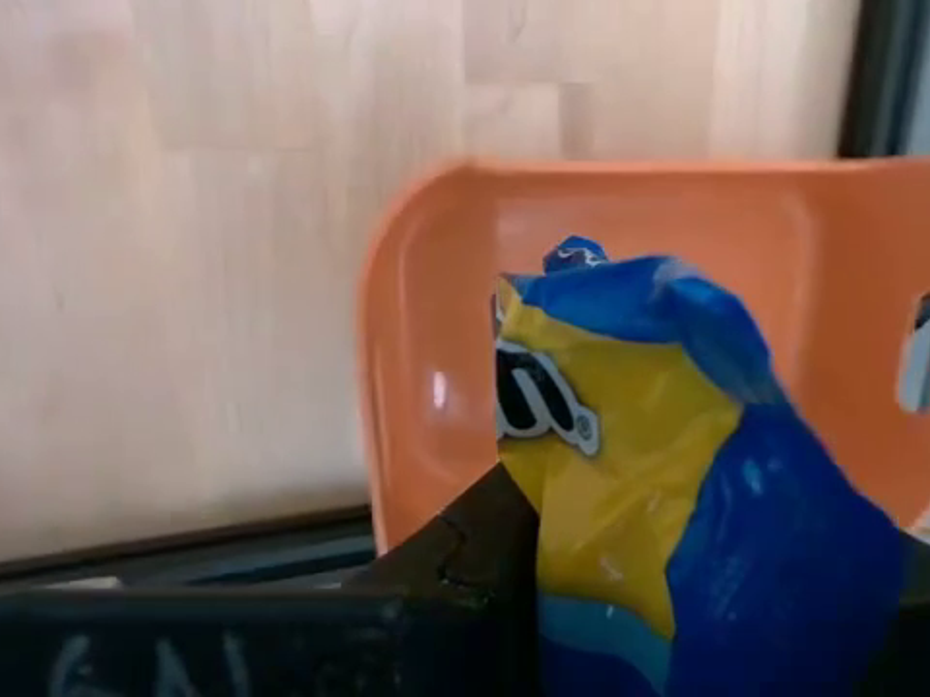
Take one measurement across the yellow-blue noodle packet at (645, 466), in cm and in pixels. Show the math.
Real size ≈ 4.0 cm
Endpoints: (502, 466), (837, 466)
Size in pixels = 837 - 502 = 335 px
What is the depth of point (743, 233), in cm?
24.2
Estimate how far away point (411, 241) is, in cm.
21.0
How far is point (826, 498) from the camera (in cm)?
6.4
